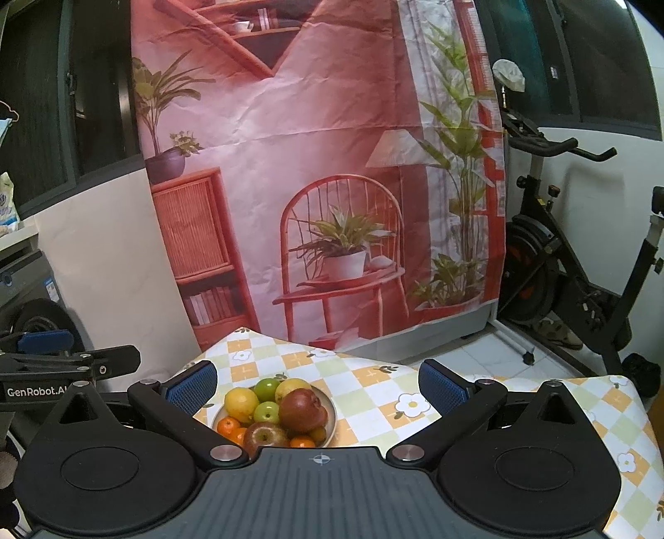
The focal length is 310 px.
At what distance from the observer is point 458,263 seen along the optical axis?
3.652 ft

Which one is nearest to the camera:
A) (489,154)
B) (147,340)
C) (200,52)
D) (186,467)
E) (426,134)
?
(186,467)

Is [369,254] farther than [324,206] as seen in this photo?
Yes

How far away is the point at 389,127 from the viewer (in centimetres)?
86.3

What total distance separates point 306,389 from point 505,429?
37.4cm

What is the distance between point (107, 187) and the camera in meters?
0.958

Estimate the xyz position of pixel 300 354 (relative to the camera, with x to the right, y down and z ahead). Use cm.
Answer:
(-3.6, 13.7, 64.7)

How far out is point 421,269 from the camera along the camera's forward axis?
1084 mm

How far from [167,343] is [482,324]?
1.450m

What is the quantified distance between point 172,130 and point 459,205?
98.6 cm

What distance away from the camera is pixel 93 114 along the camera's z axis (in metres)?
0.986

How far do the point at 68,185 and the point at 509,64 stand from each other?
2.240 metres

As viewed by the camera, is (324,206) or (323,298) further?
(323,298)

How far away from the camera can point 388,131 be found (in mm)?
867

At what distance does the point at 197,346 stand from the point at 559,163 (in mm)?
1868

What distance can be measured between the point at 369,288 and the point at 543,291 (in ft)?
2.546

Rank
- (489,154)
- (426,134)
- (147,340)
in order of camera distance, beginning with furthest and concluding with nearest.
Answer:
(147,340) → (489,154) → (426,134)

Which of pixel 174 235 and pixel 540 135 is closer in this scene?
pixel 174 235

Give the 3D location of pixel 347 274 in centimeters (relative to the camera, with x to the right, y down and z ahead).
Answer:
(10.0, -4.9, 101.4)

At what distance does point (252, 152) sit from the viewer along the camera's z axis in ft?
2.621

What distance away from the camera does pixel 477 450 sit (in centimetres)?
5.3

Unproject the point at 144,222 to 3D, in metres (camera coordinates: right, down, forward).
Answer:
(-0.670, -0.261, 1.047)

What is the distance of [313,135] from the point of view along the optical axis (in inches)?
32.38
